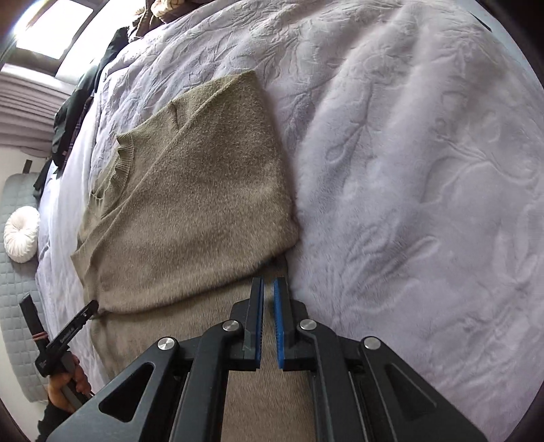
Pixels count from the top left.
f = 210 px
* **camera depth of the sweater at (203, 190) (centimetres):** 16.2
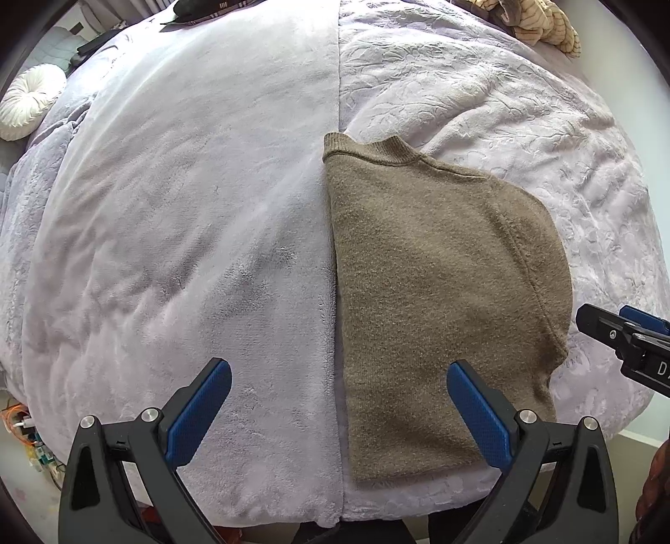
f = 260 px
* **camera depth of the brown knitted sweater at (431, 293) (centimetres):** 17.1
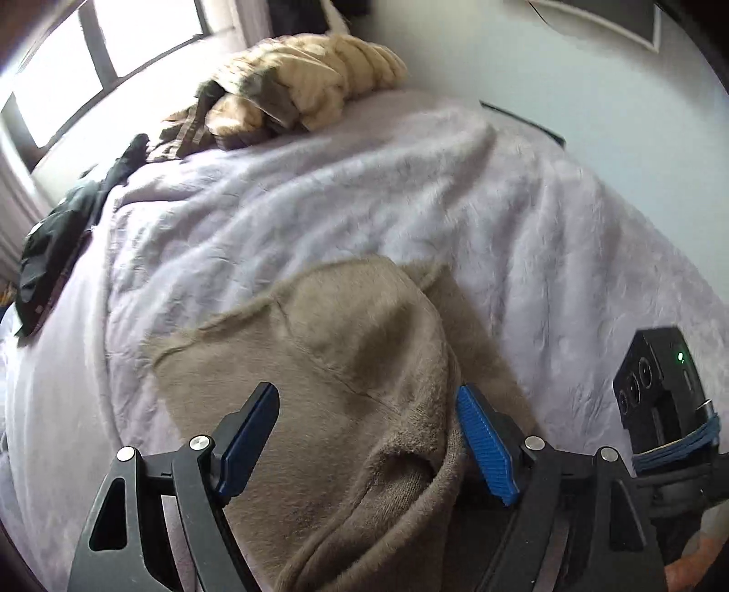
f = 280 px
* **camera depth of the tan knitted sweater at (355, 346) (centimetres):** 17.9
